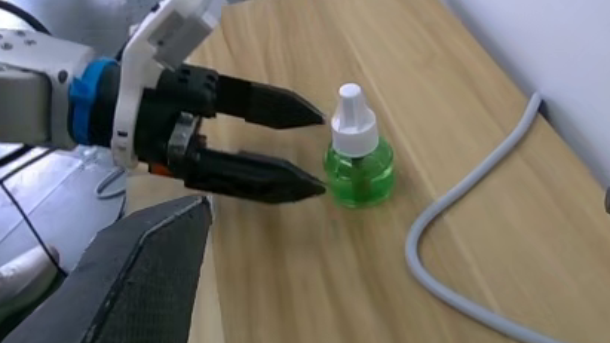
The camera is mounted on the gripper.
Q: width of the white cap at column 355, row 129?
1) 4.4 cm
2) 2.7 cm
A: 2
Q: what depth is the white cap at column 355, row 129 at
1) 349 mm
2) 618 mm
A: 1
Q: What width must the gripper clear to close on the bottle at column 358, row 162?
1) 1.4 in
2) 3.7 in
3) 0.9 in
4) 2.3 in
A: 1
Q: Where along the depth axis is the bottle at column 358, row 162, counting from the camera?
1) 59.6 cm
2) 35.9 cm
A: 2
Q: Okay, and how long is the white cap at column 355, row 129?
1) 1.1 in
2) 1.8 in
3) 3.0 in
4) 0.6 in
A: 2
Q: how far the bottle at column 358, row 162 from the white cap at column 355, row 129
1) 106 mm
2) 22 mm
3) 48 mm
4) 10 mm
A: 2
